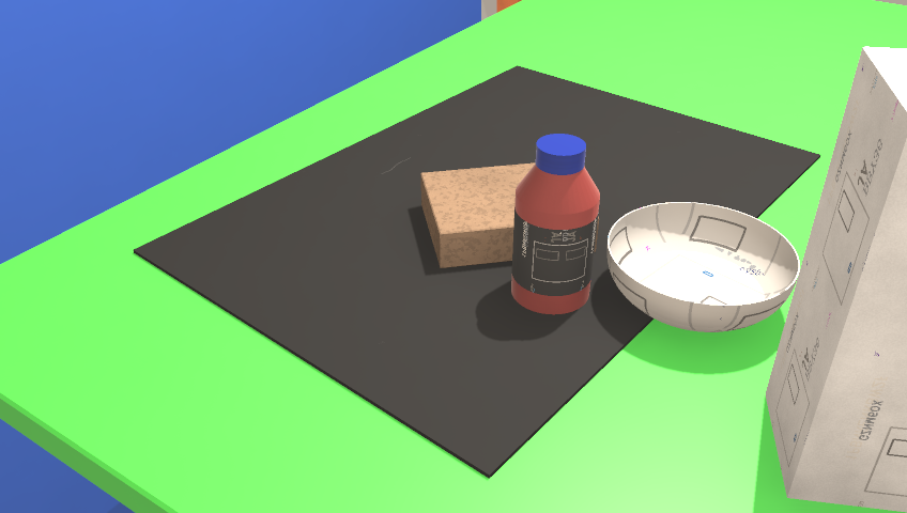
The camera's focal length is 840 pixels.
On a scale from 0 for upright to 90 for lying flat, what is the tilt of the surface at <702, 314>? 8°.
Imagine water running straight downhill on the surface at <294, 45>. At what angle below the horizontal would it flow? 90°.
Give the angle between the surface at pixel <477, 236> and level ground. 89°.
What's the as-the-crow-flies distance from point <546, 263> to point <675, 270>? 0.108m.
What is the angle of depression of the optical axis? 34°.
